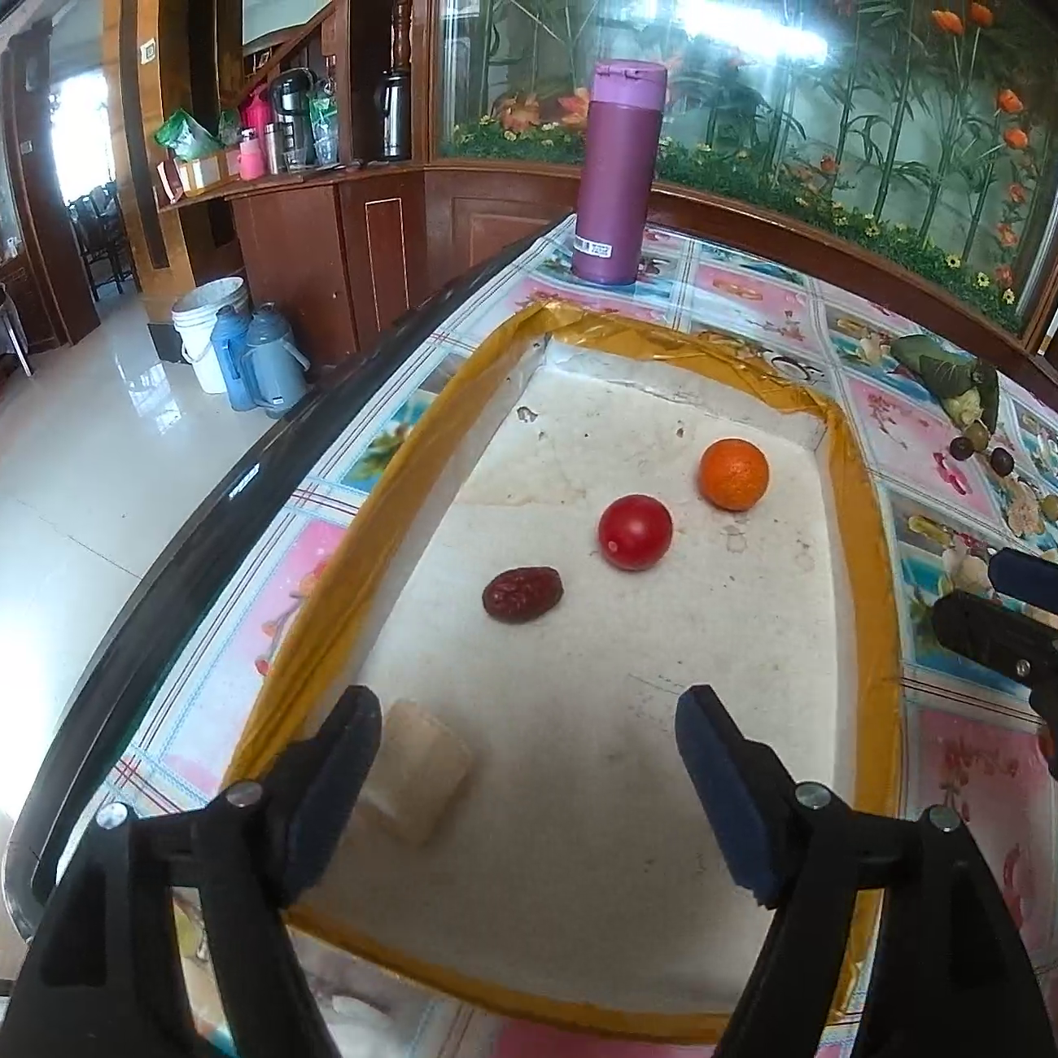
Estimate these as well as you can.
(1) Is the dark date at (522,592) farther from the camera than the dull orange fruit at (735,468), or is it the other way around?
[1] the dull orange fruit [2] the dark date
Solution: [1]
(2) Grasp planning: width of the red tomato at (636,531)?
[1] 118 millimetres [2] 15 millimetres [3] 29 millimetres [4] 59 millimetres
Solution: [3]
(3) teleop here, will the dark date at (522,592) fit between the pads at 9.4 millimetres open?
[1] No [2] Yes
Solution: [1]
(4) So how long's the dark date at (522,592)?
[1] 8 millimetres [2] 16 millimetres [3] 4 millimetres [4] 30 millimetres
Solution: [4]
